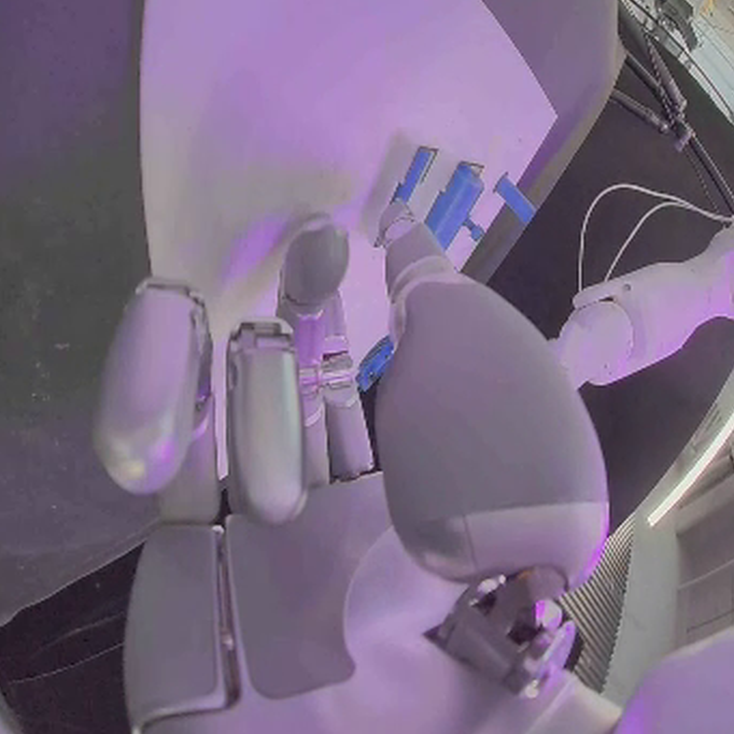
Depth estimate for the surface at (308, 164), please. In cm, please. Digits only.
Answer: 10.0
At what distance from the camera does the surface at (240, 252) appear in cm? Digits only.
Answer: 10.9
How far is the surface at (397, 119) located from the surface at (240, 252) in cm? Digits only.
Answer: 8.5
